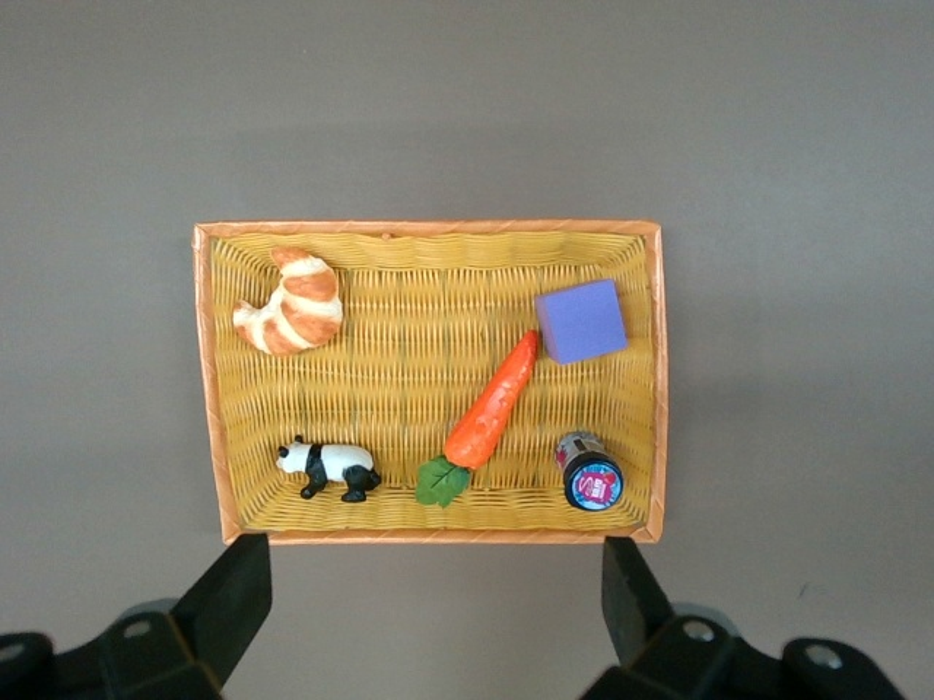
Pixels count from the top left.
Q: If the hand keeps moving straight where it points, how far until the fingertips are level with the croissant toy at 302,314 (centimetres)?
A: 33.3 centimetres
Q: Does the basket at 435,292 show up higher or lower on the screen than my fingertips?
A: higher
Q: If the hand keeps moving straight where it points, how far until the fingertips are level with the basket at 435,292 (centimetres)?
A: 38.2 centimetres
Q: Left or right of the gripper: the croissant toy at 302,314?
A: left
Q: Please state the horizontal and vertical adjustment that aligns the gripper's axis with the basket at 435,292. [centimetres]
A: 2.4 centimetres left; 9.0 centimetres up
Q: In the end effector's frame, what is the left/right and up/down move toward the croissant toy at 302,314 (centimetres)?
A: 13.7 centimetres left; 7.0 centimetres up
